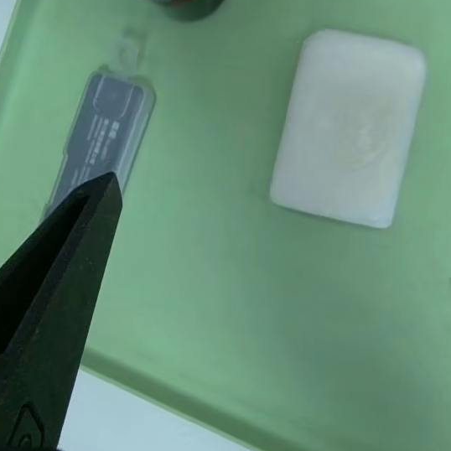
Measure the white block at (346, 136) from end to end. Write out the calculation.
Real span ≈ 8.5 cm
Endpoints: (329, 217), (369, 37)
Span in pixels = √((369 − 329)² + (217 − 37)²) = 184 px
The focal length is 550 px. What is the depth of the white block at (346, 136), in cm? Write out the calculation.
Depth = focal length × real span ÷ span in pixels = 550 × 8.5 ÷ 184 = 25.4 cm
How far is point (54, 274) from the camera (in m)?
0.093
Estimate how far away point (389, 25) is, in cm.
27.9
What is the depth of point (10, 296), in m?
0.090
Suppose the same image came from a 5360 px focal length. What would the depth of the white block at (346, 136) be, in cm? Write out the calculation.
Depth = focal length × real span ÷ span in pixels = 5360 × 8.5 ÷ 184 = 247.6 cm
